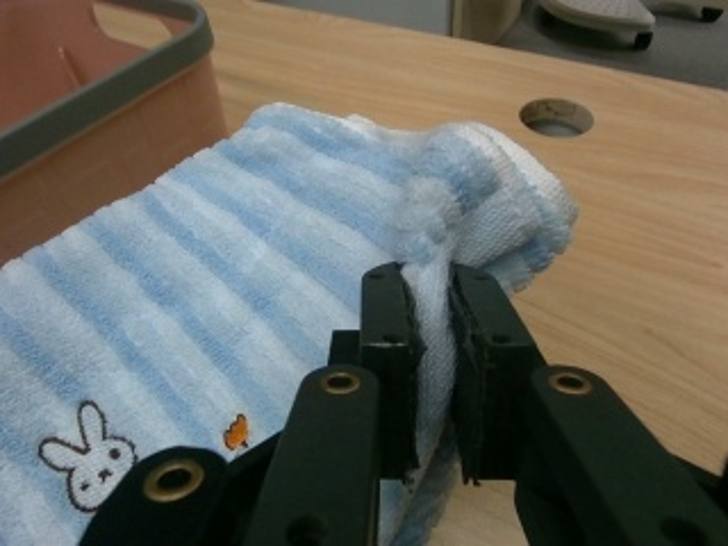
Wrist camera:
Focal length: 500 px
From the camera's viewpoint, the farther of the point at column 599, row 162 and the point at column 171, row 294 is the point at column 599, row 162.
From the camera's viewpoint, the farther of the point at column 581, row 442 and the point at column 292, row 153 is the point at column 292, row 153.
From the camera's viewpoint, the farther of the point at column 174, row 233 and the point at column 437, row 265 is the point at column 174, row 233.
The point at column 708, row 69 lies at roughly 142.3 centimeters from the camera.
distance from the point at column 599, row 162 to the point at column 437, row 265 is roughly 23.2 centimeters
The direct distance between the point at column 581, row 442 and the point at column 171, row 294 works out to 13.1 centimeters.
